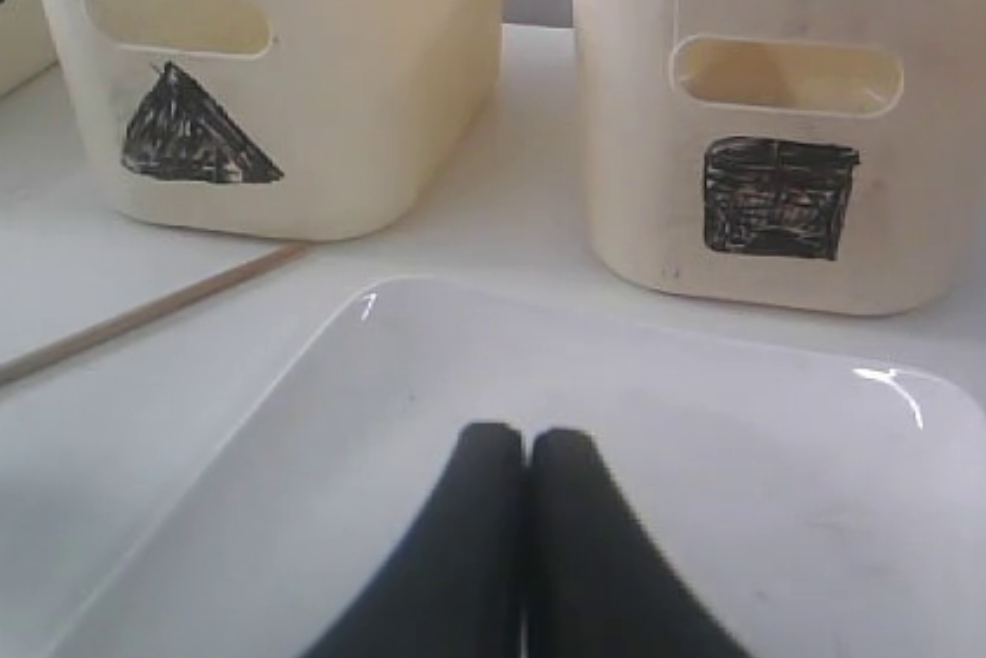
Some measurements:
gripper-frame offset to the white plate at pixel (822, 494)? right 0.096m, then down 0.143m, then forward 0.208m
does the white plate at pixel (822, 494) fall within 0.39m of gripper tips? yep
